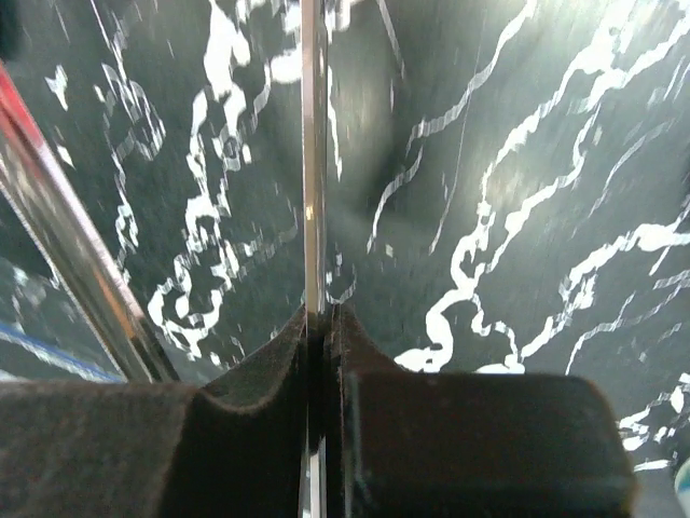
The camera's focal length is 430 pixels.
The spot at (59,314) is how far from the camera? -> About 28.4 cm from the camera.
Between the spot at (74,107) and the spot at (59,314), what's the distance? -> About 15.4 cm, straight-line.
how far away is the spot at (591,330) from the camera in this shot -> It's about 20.6 cm away.
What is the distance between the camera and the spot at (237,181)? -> Approximately 20.0 cm.
